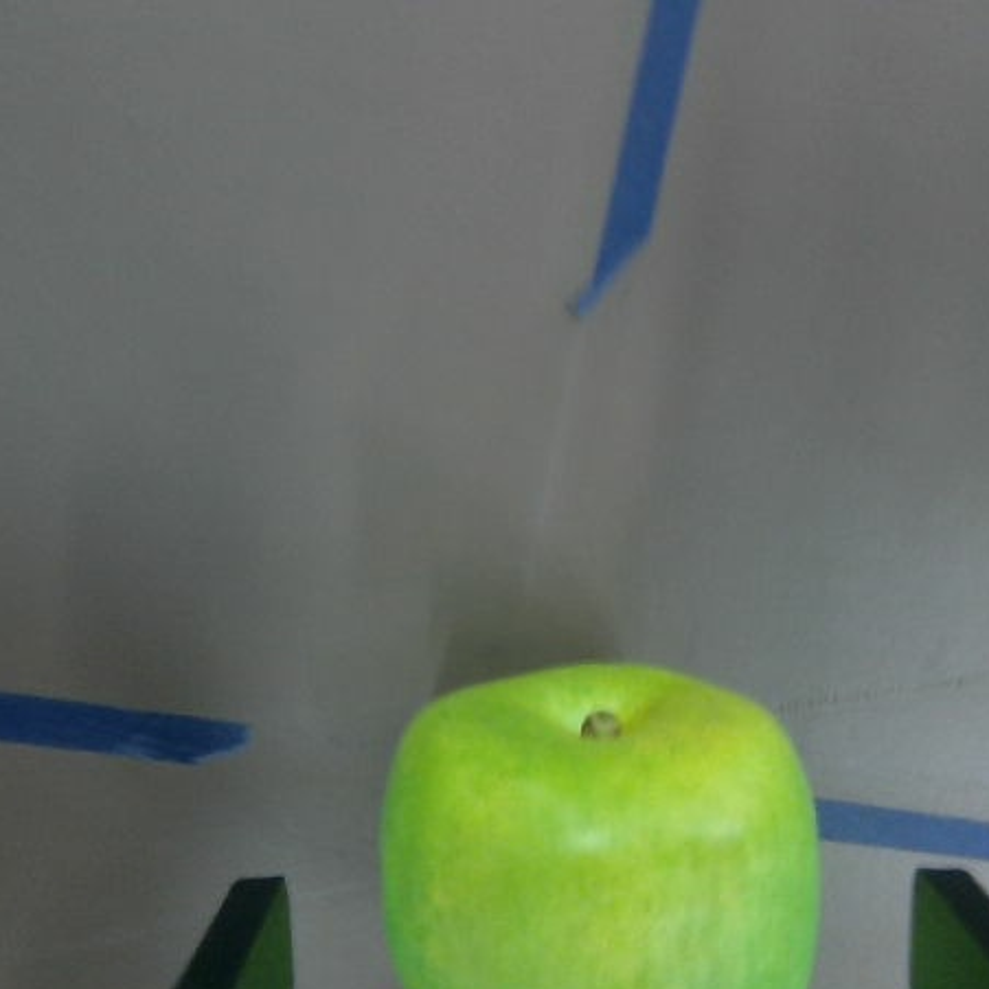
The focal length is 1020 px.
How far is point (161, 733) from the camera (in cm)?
20.7
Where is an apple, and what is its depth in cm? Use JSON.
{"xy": [604, 854], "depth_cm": 16.0}
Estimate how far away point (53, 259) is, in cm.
18.8
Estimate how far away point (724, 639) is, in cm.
23.0
